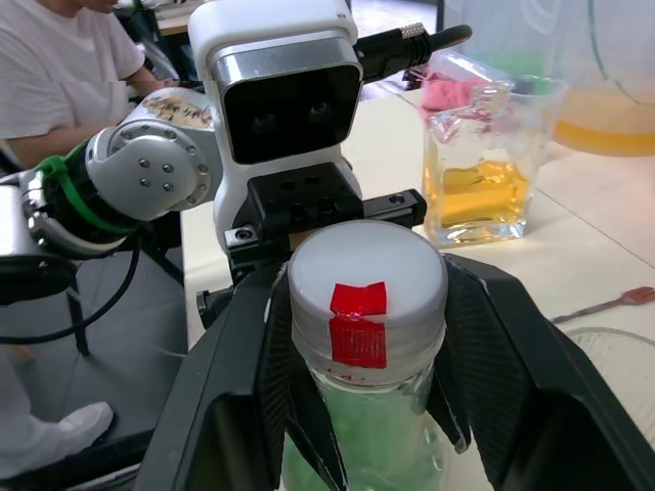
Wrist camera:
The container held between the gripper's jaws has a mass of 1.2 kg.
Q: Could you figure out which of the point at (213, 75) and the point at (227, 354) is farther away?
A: point at (213, 75)
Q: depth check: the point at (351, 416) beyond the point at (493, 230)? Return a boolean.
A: False
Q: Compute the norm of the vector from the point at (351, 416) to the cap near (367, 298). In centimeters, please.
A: 3.9
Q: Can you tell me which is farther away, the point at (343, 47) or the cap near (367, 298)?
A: point at (343, 47)
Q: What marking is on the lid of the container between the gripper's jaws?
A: The white lid has red tape stuck on its top and side.
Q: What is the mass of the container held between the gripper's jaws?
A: 1.2 kg
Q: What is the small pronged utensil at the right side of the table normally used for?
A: Picking up food
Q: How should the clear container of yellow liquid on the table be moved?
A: Hold it firmly and keep it upright so the liquid doesn't spill.
